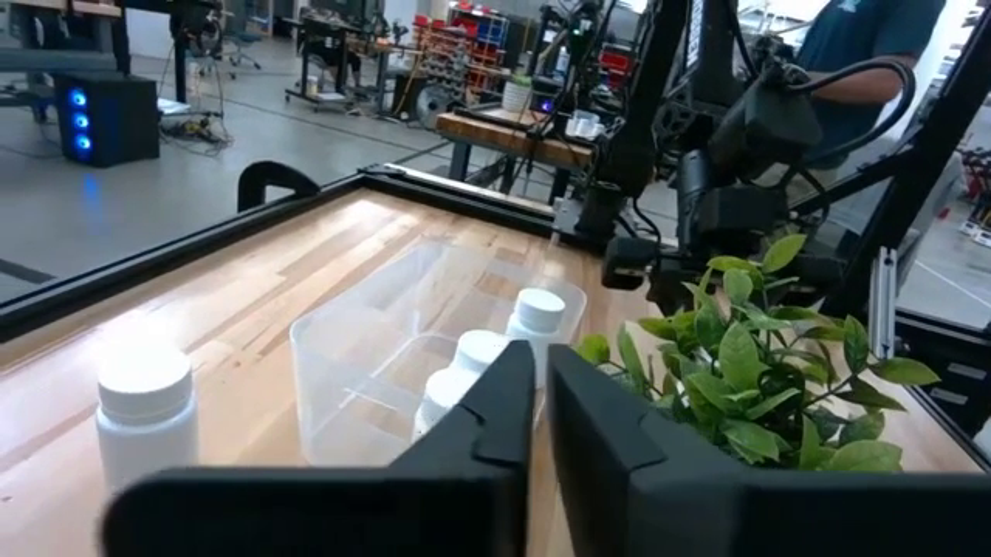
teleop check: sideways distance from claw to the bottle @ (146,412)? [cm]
Left 17 centimeters.
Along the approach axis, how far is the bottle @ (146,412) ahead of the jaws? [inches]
Around 4 inches.
